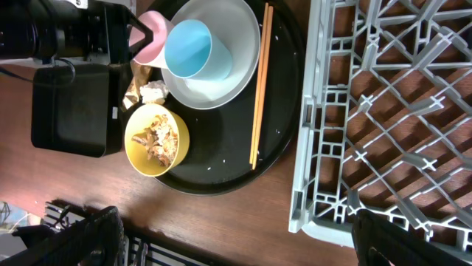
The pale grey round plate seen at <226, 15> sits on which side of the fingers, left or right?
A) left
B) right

A

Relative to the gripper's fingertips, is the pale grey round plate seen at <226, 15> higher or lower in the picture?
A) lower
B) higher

B

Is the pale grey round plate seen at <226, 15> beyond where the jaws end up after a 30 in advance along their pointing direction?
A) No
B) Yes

A

